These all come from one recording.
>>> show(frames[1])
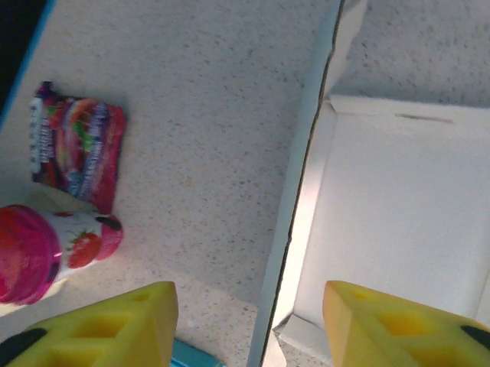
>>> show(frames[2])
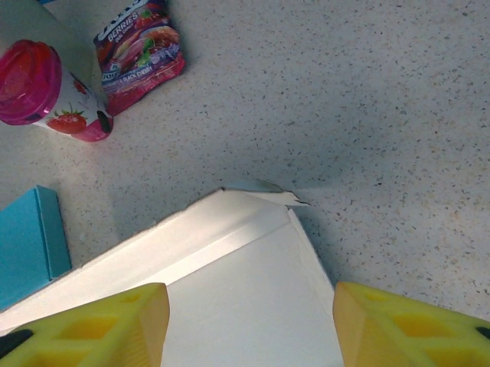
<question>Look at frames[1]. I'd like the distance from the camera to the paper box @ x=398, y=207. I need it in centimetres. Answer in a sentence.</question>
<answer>From where the picture was taken, the paper box @ x=398, y=207 is about 22.9 centimetres away.</answer>
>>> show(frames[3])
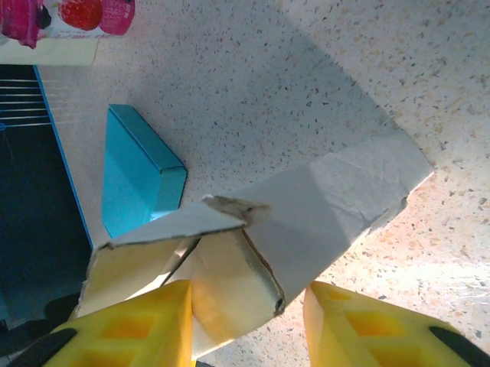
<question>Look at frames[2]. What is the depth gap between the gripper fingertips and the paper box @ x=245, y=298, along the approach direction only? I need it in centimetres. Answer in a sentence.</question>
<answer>Moving straight along its axis, the tool tip reaches the level of the paper box @ x=245, y=298 after 13.0 centimetres.</answer>
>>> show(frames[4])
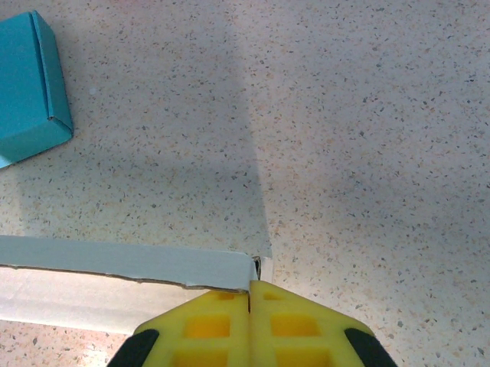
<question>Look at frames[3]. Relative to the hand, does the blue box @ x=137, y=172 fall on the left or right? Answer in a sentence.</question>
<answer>Compared with the jaws, the blue box @ x=137, y=172 is off to the left.</answer>
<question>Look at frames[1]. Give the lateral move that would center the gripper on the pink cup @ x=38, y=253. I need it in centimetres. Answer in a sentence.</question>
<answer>The TCP must translate sideways to align with the pink cup @ x=38, y=253, by 18.5 centimetres to the left.</answer>
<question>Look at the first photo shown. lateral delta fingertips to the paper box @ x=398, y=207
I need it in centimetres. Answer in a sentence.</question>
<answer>The left-right offset of the paper box @ x=398, y=207 with respect to the end effector is 11.5 centimetres to the right.</answer>
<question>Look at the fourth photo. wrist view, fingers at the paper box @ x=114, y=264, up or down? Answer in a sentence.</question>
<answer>To aim directly at the paper box @ x=114, y=264, the end effector must shift, in its own camera frame, up.</answer>
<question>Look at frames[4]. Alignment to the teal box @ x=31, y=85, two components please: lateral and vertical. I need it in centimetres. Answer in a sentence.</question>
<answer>Lining up the fingers on the teal box @ x=31, y=85 means moving them 19.3 centimetres to the left and 3.7 centimetres up.</answer>
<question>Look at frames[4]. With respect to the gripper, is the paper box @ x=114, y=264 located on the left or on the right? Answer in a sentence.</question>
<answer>Relative to the end effector, the paper box @ x=114, y=264 falls on the left.</answer>
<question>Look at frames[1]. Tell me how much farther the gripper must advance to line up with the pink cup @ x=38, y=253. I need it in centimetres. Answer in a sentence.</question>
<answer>The forward distance from the fingertips along the gripper's pointing direction to the pink cup @ x=38, y=253 is 13.9 centimetres.</answer>
